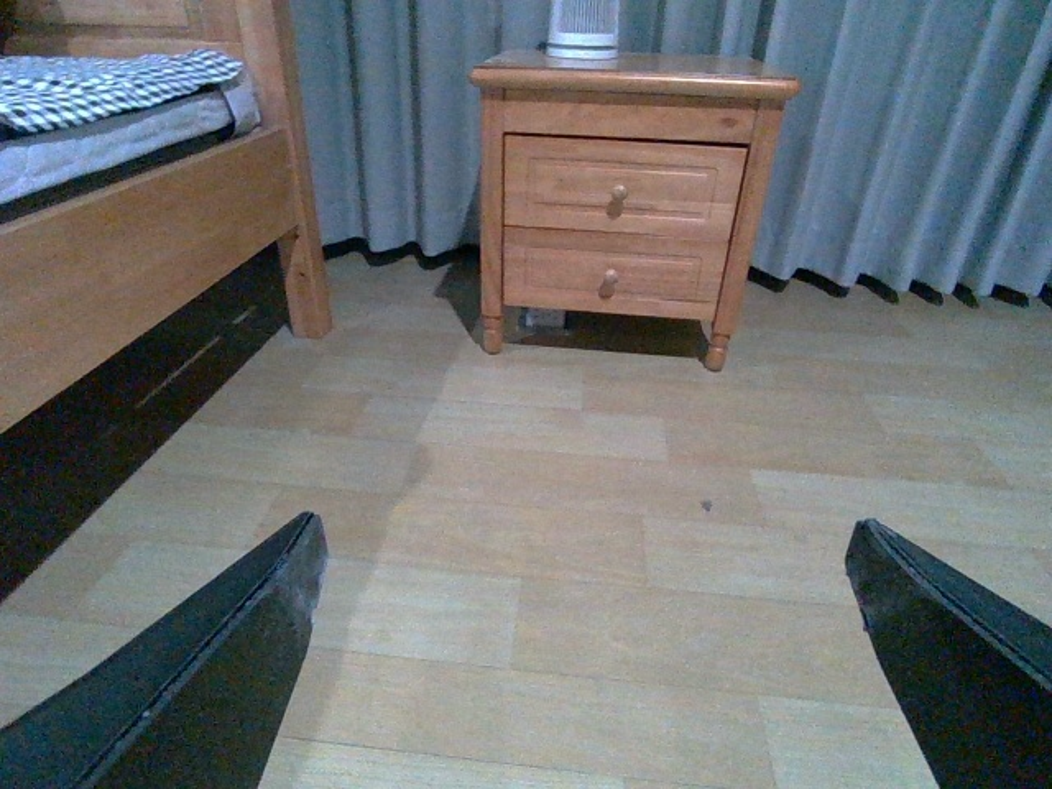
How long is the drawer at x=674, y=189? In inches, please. 14.0 in
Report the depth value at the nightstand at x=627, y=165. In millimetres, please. 992 mm
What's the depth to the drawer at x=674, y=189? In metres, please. 1.000 m
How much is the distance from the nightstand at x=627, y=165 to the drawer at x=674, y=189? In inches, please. 3.2 in
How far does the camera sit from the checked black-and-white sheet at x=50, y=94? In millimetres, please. 677 mm
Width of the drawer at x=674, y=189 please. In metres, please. 0.134 m
